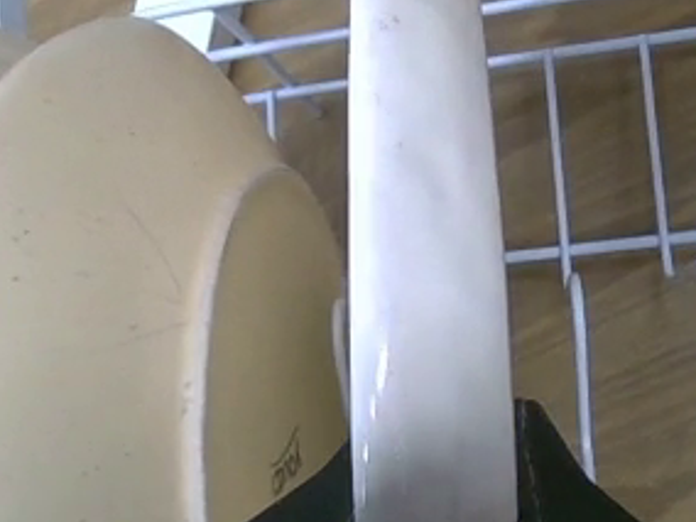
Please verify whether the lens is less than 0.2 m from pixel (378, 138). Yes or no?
yes
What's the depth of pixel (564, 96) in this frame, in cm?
approximately 30.5 cm
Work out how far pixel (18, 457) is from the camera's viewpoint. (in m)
approximately 0.131 m
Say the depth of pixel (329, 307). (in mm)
approximately 231 mm
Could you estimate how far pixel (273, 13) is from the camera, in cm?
approximately 34.7 cm
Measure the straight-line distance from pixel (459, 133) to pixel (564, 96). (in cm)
approximately 21.5 cm
